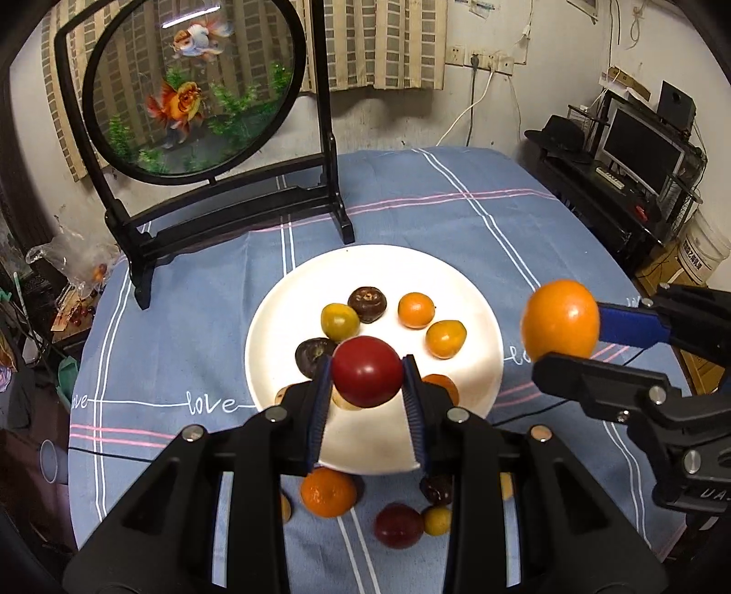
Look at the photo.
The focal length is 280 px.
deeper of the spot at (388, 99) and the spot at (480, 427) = spot at (388, 99)
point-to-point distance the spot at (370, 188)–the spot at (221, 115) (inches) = 11.1
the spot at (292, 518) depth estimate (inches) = 7.2
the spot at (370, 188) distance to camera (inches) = 18.6
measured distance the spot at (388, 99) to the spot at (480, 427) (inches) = 42.7
